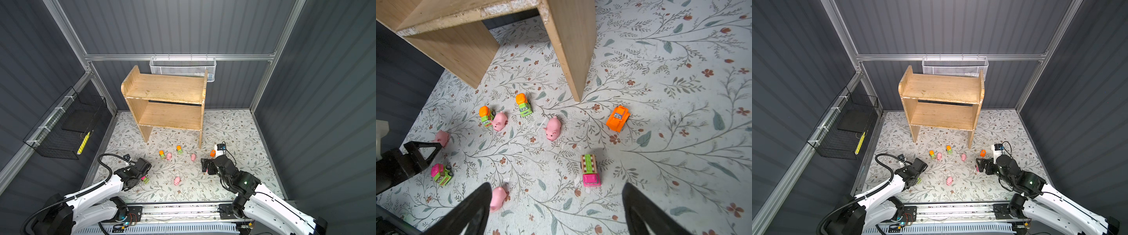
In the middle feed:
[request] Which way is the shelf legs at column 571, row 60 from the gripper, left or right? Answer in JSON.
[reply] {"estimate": "right"}
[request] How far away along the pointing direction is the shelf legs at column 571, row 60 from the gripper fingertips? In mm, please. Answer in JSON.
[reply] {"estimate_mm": 177}
